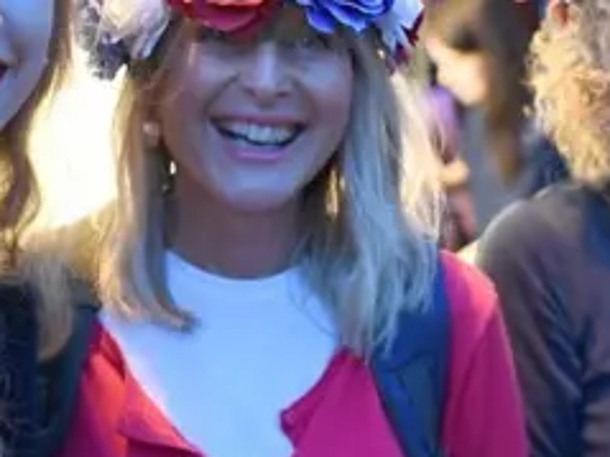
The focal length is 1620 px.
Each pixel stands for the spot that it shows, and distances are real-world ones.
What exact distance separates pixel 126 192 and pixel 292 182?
0.21 meters

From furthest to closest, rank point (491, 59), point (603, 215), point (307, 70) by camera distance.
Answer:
point (491, 59)
point (603, 215)
point (307, 70)

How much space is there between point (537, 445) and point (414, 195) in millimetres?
346

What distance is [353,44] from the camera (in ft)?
5.90

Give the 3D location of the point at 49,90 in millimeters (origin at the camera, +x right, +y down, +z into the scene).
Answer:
(-264, -142, 1664)

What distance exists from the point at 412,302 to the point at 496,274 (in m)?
0.31

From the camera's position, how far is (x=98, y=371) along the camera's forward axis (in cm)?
176

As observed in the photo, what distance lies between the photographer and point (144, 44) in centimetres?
177

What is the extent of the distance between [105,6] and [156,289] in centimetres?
32

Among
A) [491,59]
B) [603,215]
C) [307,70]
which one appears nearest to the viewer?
[307,70]

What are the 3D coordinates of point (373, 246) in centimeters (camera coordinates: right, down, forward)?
(8, 2, 184)

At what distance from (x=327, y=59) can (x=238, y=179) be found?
17 centimetres

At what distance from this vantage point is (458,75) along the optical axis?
5220 mm

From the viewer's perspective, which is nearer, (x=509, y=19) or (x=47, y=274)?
(x=47, y=274)

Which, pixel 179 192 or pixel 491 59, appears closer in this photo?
pixel 179 192

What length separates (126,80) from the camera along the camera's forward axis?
1.84 m

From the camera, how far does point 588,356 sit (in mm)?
2048

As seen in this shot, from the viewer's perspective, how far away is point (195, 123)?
1764 mm

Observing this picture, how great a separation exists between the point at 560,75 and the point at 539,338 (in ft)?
1.25

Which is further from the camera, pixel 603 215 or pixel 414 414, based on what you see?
pixel 603 215

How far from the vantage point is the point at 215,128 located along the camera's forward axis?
5.78 feet

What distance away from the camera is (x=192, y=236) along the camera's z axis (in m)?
1.85

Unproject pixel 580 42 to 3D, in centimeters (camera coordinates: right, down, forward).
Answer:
(37, -25, 217)
